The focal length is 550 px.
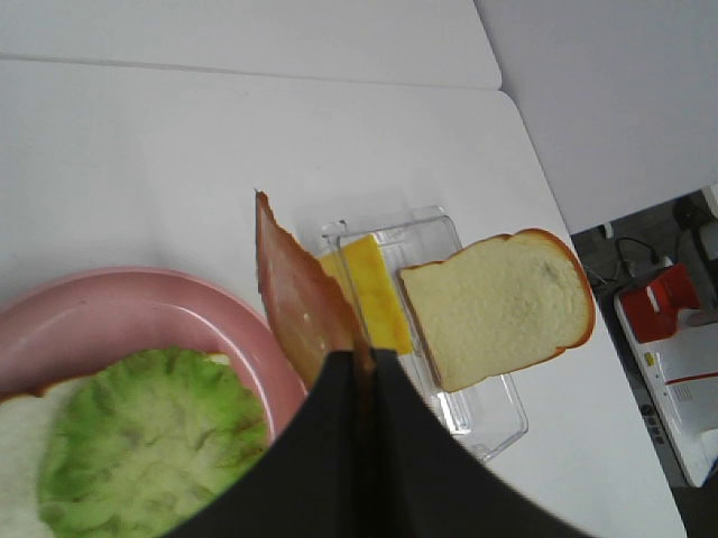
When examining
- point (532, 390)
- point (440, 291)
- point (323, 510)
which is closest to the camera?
point (323, 510)

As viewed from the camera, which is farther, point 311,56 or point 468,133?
point 468,133

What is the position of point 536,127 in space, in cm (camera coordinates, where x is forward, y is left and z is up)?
(70.5, -22.8, 14.9)

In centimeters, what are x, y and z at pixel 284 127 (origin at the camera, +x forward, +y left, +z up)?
(45.2, 5.9, 9.6)

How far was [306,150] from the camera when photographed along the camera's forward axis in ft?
1.505

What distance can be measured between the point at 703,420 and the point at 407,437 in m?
2.118

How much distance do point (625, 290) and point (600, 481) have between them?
56.25 inches

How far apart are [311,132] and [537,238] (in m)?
0.203

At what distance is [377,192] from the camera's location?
498 mm

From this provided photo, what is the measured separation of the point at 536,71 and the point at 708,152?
0.216 metres

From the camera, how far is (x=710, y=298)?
10.501 feet

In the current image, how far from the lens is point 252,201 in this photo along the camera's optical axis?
0.408 meters

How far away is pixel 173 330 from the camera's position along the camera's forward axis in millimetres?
329

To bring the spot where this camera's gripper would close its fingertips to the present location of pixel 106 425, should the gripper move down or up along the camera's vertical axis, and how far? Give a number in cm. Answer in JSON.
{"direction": "down", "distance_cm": 5.7}

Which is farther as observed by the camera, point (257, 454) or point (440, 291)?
point (440, 291)

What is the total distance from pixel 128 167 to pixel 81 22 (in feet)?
0.340

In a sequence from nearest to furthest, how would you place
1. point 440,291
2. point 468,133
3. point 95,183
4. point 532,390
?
point 95,183 < point 440,291 < point 532,390 < point 468,133

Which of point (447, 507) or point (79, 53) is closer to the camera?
point (447, 507)

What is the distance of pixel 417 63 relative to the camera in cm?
60.5

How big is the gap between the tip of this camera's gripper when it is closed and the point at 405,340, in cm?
22.8

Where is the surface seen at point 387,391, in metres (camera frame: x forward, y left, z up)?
(0.096, -0.005, -0.026)

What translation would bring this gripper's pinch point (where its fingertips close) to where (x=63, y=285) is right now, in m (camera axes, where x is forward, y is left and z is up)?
(0.160, 0.147, 0.011)

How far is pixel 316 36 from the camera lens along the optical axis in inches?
20.20

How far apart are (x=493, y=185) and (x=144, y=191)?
394 millimetres

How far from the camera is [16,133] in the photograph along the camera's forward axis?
12.60 inches

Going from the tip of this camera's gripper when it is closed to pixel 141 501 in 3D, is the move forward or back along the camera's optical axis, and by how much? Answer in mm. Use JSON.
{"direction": "forward", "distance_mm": 152}

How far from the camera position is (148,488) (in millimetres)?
277
